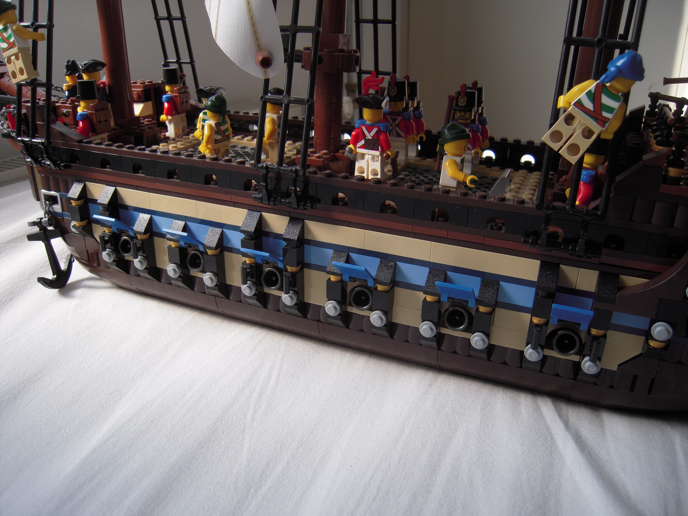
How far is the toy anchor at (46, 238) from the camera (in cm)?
35.4
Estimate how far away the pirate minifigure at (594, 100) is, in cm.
20.5
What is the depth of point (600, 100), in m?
0.197
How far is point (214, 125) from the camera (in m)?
0.310
